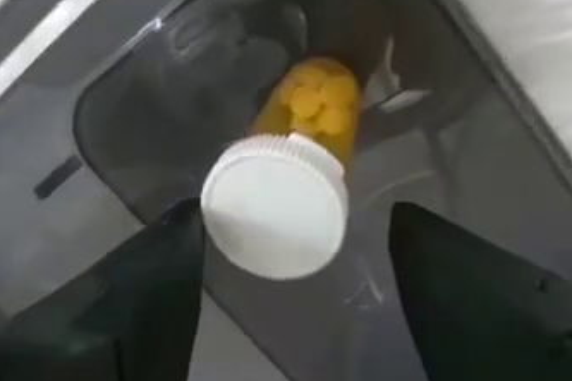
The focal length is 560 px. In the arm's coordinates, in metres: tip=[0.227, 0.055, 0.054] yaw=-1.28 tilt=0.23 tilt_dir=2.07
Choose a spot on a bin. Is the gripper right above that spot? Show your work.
Bin: pixel (126, 19)
Where the gripper would land: (300, 224)
Error right in the picture: about -0.062 m
Error up in the picture: about 0.026 m
Picture right, in the arm's axes = (cos(yaw), sin(yaw)) = (cos(-1.28), sin(-1.28)) = (0.287, -0.958)
Picture up, in the arm's axes = (-sin(yaw), cos(yaw)) = (0.958, 0.287)
Move = error right * picture right + error up * picture up = -0.062 * (0.287, -0.958) + 0.026 * (0.958, 0.287) = (0.007, 0.067) m
New position = tip + move = (0.227, 0.055) + (0.007, 0.067) = (0.234, 0.122) m
Distance to move = sqrt(0.007^2 + 0.067^2) = 0.067 m
Lined up (within 0.02 m)? 0.067 >= 0.02, so no
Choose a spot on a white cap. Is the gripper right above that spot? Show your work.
White cap: pixel (279, 208)
Where the gripper would land: (300, 224)
Error right in the picture: about -0.003 m
Error up in the picture: about 0.007 m
Picture right, in the arm's axes = (cos(yaw), sin(yaw)) = (cos(-1.28), sin(-1.28)) = (0.287, -0.958)
Picture up, in the arm's axes = (-sin(yaw), cos(yaw)) = (0.958, 0.287)
Move = error right * picture right + error up * picture up = -0.003 * (0.287, -0.958) + 0.007 * (0.958, 0.287) = (0.006, 0.005) m
New position = tip + move = (0.227, 0.055) + (0.006, 0.005) = (0.233, 0.060) m
Distance to move = sqrt(0.006^2 + 0.005^2) = 0.008 m
Lined up (within 0.02 m)? 0.008 < 0.02, so yes
